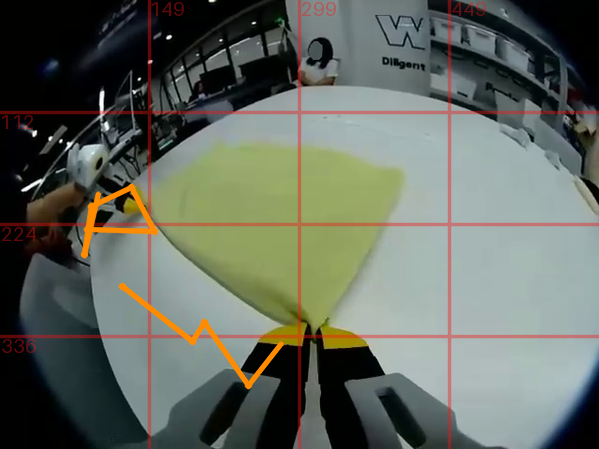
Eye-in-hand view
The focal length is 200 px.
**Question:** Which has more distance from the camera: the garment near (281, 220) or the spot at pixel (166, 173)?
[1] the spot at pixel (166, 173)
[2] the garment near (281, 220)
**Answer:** [1] the spot at pixel (166, 173)

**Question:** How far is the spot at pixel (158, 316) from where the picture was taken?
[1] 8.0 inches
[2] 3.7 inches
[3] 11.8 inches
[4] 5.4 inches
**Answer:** [4] 5.4 inches

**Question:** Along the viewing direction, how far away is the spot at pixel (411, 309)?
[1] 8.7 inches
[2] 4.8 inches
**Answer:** [2] 4.8 inches

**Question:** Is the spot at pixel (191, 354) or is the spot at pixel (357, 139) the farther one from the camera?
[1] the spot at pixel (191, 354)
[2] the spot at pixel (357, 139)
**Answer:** [2] the spot at pixel (357, 139)

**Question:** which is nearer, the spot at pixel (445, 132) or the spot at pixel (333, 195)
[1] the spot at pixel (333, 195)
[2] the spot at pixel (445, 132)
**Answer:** [1] the spot at pixel (333, 195)

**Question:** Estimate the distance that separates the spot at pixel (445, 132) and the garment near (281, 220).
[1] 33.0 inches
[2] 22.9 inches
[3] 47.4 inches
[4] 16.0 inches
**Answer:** [4] 16.0 inches

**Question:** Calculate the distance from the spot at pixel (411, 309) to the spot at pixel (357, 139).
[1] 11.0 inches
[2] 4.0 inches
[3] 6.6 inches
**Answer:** [1] 11.0 inches

